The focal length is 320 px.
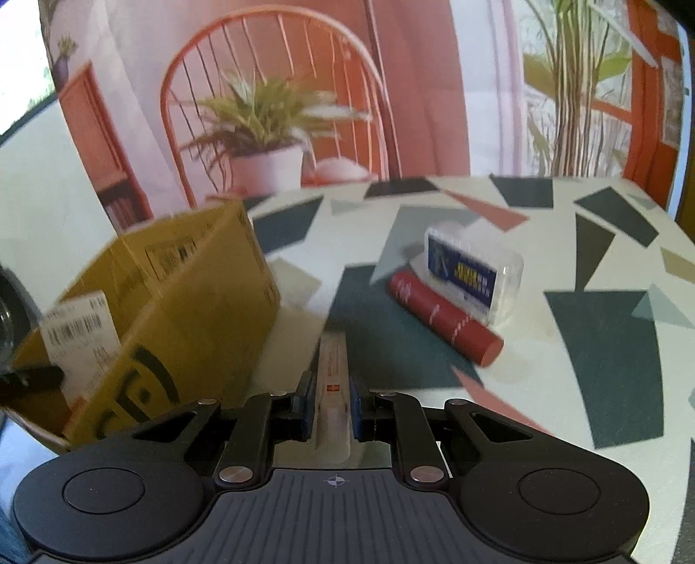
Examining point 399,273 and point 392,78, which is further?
point 392,78

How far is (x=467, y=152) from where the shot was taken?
0.422 meters

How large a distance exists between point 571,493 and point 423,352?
180mm

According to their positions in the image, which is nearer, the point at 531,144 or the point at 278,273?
the point at 278,273

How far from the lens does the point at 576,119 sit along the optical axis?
0.321 meters

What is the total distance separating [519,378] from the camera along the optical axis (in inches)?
7.18

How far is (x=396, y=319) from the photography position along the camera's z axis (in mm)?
252

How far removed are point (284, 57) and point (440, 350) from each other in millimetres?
455

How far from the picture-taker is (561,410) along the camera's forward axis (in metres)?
0.156

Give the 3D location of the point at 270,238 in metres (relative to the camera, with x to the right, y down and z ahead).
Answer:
(-0.078, -0.083, 0.407)

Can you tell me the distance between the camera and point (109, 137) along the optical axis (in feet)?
1.729

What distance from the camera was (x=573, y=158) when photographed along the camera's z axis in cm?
36.7

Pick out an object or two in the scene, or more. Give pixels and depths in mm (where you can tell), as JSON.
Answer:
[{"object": "red cylinder", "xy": [447, 316], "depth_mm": 213}, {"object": "blue label", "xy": [471, 270], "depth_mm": 211}, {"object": "box", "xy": [181, 313], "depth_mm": 164}, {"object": "slim clear stick", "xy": [332, 369]}]

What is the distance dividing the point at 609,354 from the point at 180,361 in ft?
0.927

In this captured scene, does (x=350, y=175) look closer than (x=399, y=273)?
No

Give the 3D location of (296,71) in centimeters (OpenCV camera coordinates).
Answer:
(-5.1, -34.5, 39.3)

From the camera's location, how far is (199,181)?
22.77 inches

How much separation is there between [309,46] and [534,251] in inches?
15.84
